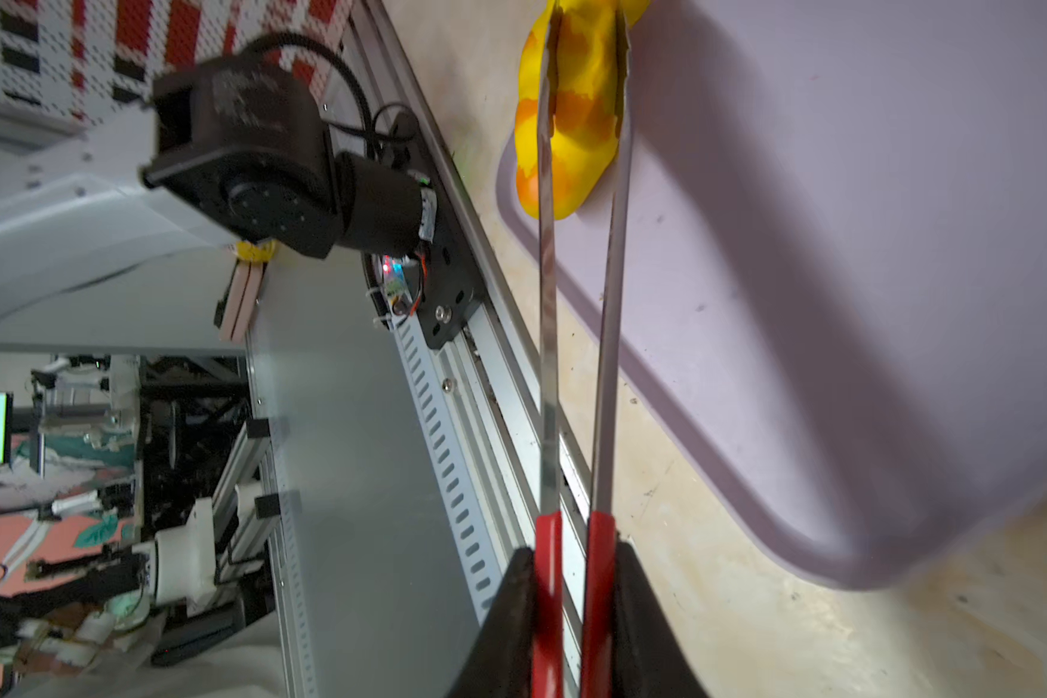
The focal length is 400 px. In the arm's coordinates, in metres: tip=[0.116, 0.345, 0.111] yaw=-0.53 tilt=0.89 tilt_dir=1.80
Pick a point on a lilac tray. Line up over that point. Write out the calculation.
Lilac tray: pixel (881, 354)
Going straight down, the gripper lands at: (721, 501)
Gap right in the image ≈ 0.058 m
Gap up in the image ≈ 0.053 m
Image right, in the arm's axes = (cos(yaw), sin(yaw)) = (cos(-0.53), sin(-0.53)) = (0.863, -0.506)
Image up, in the arm's axes = (-sin(yaw), cos(yaw)) = (0.506, 0.863)
Move = gap right × image right + gap up × image up = 0.058 × (0.863, -0.506) + 0.053 × (0.506, 0.863) = (0.077, 0.016) m
New position = tip + move = (0.116, 0.345) + (0.077, 0.016) = (0.193, 0.361) m
Length of the move = √(0.077² + 0.016²) = 0.079 m
Lined up to begin with (within 0.02 m)? 0.079 ≥ 0.02, so no
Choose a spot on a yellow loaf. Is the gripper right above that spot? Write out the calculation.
Yellow loaf: pixel (583, 143)
Going straight down, the gripper lands at: (721, 501)
Gap right in the image ≈ -0.043 m
Gap up in the image ≈ 0.152 m
Image right, in the arm's axes = (cos(yaw), sin(yaw)) = (cos(-0.53), sin(-0.53)) = (0.863, -0.506)
Image up, in the arm's axes = (-sin(yaw), cos(yaw)) = (0.506, 0.863)
Move = gap right × image right + gap up × image up = -0.043 × (0.863, -0.506) + 0.152 × (0.506, 0.863) = (0.040, 0.153) m
New position = tip + move = (0.116, 0.345) + (0.040, 0.153) = (0.156, 0.498) m
Length of the move = √(0.040² + 0.153²) = 0.158 m
Lined up (within 0.02 m)? 0.158 ≥ 0.02, so no
